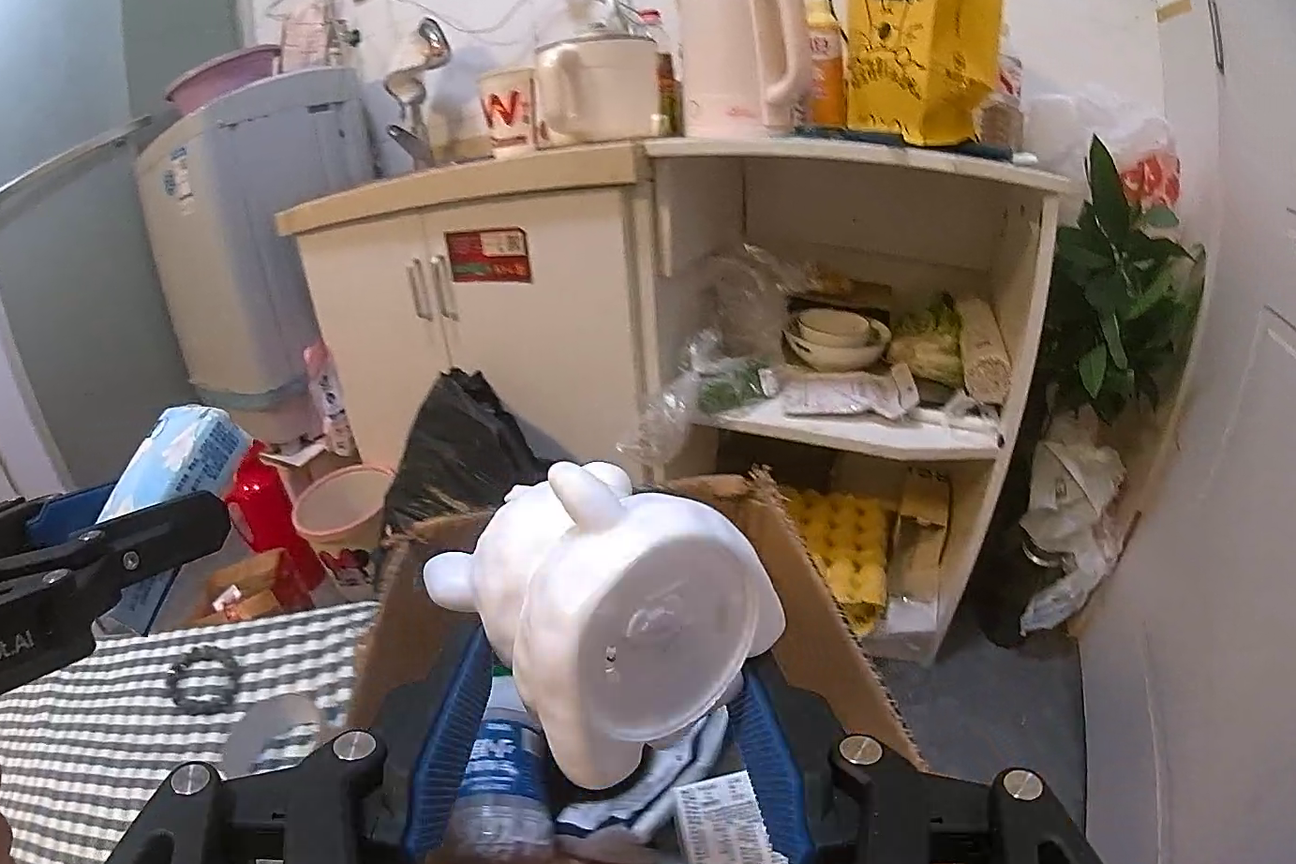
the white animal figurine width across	4.5 cm.
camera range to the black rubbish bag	83.5 cm.
